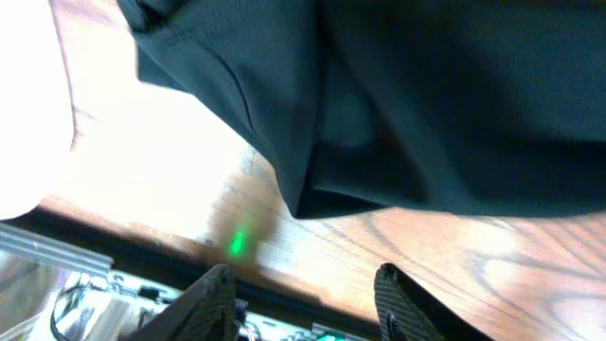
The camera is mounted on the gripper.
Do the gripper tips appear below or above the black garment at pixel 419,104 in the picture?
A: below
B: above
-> A
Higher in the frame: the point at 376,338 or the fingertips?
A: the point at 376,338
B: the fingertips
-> B
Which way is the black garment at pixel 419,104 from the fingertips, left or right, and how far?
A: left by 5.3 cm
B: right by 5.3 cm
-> B
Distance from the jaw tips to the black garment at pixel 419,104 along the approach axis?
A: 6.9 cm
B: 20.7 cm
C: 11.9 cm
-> A
